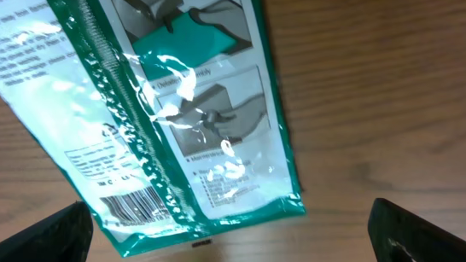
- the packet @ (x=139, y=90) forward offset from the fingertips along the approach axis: 6.4cm.
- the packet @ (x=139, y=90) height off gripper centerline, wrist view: Up: 2.8cm.
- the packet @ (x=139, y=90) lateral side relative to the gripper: Left.
